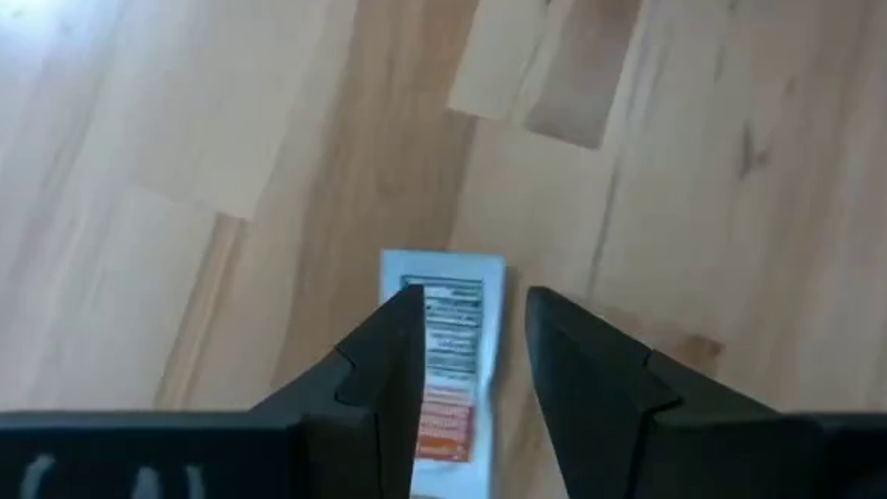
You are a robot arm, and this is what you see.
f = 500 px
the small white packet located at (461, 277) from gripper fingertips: 1 in
